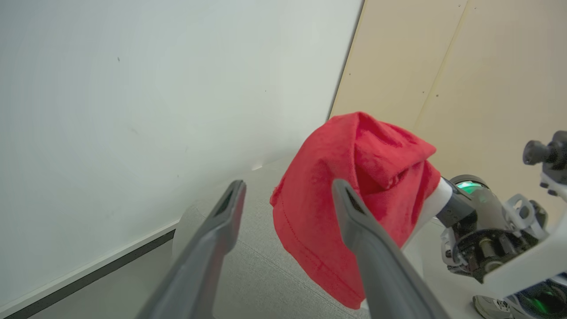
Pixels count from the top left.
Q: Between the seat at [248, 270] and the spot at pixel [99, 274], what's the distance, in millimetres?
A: about 511 mm
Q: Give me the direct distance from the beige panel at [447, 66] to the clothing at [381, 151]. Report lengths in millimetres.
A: about 1434 mm
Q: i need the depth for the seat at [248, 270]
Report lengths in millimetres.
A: about 420 mm
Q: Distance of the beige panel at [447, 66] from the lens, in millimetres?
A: about 1165 mm
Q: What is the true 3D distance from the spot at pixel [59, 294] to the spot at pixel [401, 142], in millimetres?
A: about 836 mm
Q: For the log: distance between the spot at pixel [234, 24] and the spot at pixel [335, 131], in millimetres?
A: about 685 mm
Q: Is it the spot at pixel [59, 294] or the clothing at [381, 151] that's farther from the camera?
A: the spot at pixel [59, 294]
